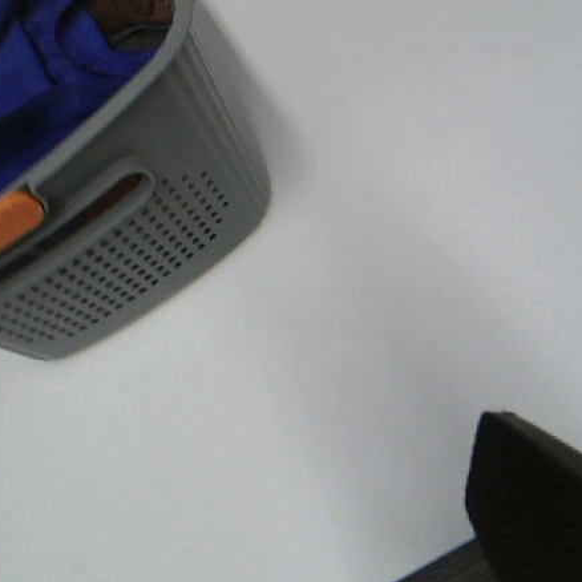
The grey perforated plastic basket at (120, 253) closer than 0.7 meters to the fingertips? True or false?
True
